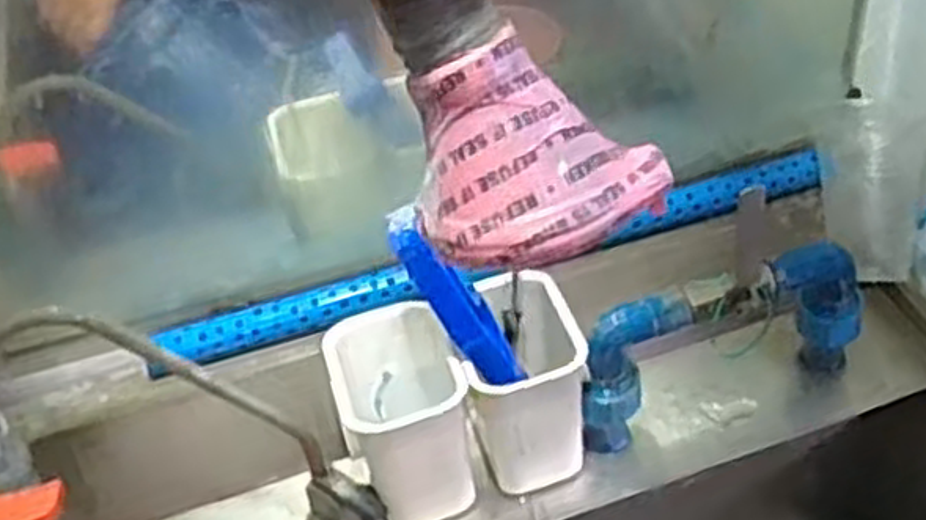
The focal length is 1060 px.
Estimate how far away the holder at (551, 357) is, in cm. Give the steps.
Opposite edges: (524, 270), (524, 496)
Actual size ~ 14.3 cm
Apparent size = 496 - 270 = 226 px
Depth = focal length * actual size / apparent size = 1060 * 14.3 / 226 = 67.1 cm
